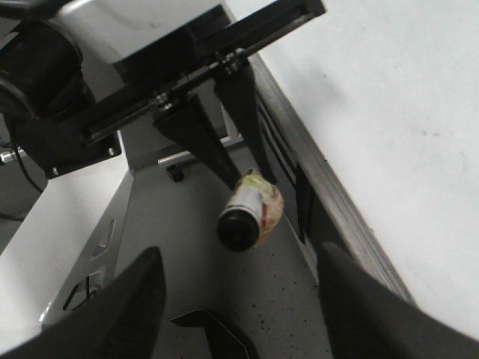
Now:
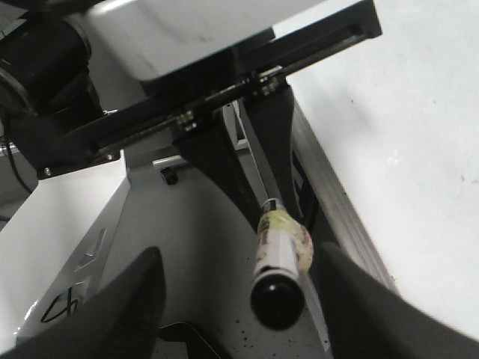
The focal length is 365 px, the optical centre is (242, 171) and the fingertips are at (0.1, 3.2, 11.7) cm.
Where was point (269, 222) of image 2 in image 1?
[242, 182]
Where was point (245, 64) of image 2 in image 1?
[205, 47]
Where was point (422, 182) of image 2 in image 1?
[391, 140]
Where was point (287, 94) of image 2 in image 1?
[246, 70]
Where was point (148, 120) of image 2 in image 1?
[131, 105]
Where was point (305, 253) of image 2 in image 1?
[274, 205]
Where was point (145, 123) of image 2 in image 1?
[128, 108]
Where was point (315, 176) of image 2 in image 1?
[298, 147]
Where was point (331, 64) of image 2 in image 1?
[302, 44]
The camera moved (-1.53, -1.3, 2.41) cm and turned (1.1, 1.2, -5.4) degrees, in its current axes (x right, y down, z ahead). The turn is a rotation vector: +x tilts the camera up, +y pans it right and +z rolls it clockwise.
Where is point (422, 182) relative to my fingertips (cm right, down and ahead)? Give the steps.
In image 1: (391, 140)
Lens distortion: small
Without the rotation = (391, 140) rotated by (-1.1, -1.2, 5.4) degrees = (384, 161)
Parallax in x = 384 − 422 = -38 px
Pixels from centre = 384 − 242 = 142 px
Depth = (focal length × move right − pixels from centre × move ahead) ÷ parallax = (365 × (-1.53) − 142 × 2.41) ÷ (-38) = (-558.45 − 342.22) ÷ (-38) = -900.67 ÷ (-38) = 23.7 cm
Right of the camera ≈ 11.5 cm
Down from the camera ≈ 0.7 cm
From the fingertips = (right, down, depth) − fingertips = (11.5, 0.7, 23.7) − (0.1, 3.2, 11.7) = (11.4, -2.5, 12.0) cm
Between the fingers? no
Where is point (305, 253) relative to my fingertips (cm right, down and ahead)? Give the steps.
In image 1: (274, 205)
Lens distortion: small
Without the rotation = (274, 205) rotated by (-1.1, -1.2, 5.4) degrees = (263, 215)
Parallax in x = 263 − 305 = -42 px
Pixels from centre = 263 − 242 = 21 px
Depth = (focal length × move right − pixels from centre × move ahead) ÷ parallax = (365 × (-1.53) − 21 × 2.41) ÷ (-42) = (-558.45 − 50.61) ÷ (-42) = -609.06 ÷ (-42) = 14.5 cm
Right of the camera = (x − centre x) × depth ÷ focal length = (305 − 242) × 14.5 ÷ 365 = 2.5 cm
Down from the camera = (y − centre y) × depth ÷ focal length = (253 − 171) × 14.5 ÷ 365 = 3.3 cm
From the fingertips = (right, down, depth) − fingertips = (2.5, 3.3, 14.5) − (0.1, 3.2, 11.7) = (2.4, 0.1, 2.8) cm
Between the fingers? no
